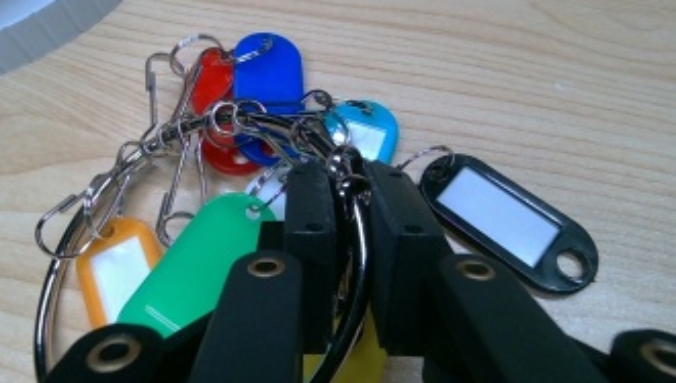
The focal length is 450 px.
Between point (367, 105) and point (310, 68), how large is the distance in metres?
0.039

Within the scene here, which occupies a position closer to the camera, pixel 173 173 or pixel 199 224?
pixel 199 224

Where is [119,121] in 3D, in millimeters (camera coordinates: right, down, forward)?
(-71, -23, 140)

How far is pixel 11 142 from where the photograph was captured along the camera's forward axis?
13.7 cm

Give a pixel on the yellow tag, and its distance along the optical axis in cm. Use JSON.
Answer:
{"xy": [357, 373], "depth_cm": 8.4}

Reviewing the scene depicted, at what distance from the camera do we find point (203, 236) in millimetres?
88

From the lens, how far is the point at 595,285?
11.4cm

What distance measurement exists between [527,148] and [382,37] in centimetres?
6.0

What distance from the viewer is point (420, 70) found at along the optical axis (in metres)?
0.146

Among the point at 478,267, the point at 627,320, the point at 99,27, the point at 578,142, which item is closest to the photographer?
the point at 478,267

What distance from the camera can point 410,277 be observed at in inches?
3.07

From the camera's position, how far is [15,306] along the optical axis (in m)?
0.113

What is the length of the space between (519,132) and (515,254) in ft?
0.129

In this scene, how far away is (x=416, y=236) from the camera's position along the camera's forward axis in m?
0.076

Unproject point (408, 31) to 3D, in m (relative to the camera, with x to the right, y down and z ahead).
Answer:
(0.024, -0.055, 0.154)

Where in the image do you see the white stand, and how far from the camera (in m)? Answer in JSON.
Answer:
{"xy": [7, 9], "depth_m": 0.145}

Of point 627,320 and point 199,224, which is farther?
point 627,320

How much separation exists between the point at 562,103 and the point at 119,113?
0.457ft

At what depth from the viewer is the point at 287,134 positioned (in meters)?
0.104
